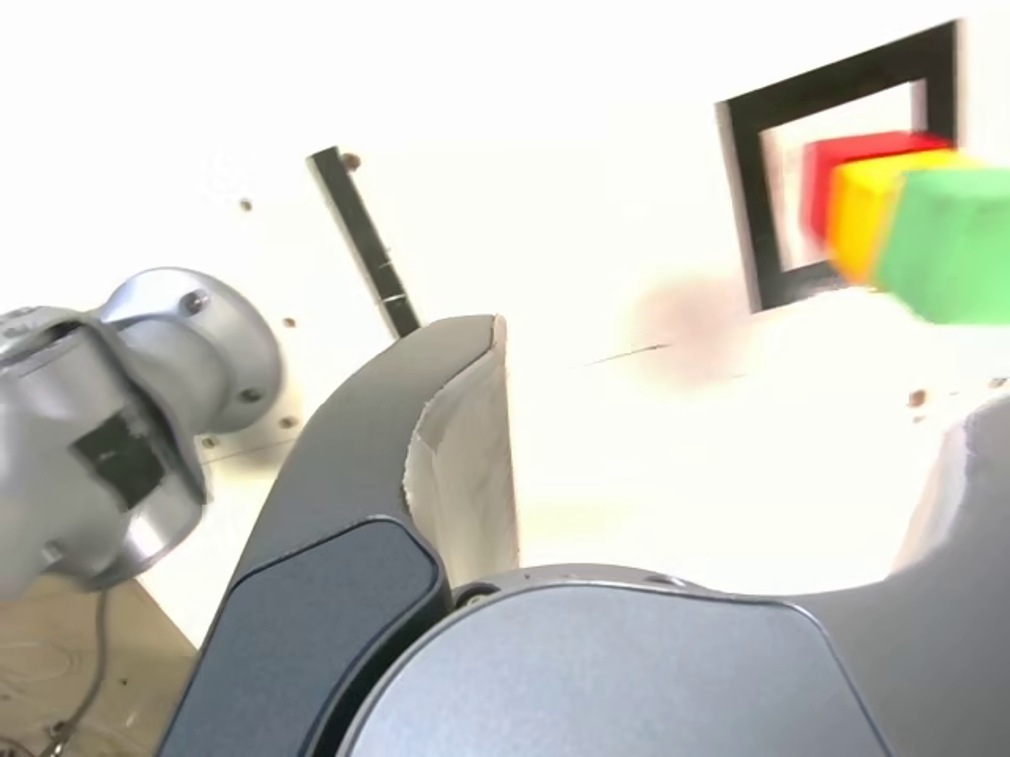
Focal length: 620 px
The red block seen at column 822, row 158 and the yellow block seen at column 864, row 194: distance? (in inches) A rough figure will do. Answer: Around 2 inches, point to point.
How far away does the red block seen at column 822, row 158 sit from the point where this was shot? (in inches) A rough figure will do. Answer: It's 10 inches away.
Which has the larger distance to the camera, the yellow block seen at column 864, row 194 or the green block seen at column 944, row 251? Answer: That's the yellow block.
